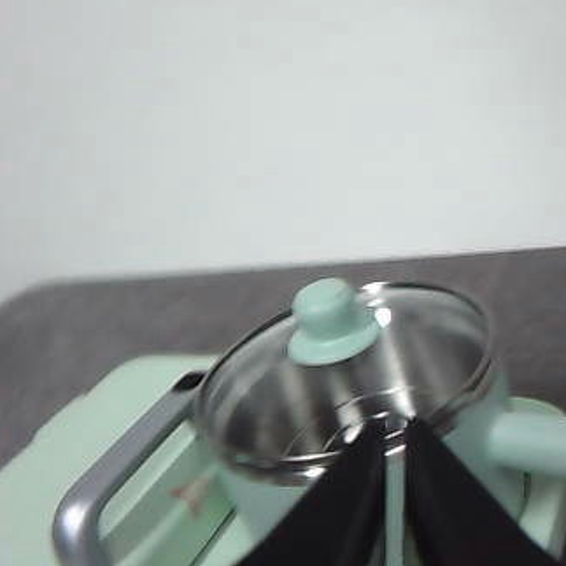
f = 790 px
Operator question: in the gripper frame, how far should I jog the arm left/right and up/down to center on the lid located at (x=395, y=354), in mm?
2 to the right; 141 down
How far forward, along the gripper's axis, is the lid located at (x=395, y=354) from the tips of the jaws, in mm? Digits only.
292
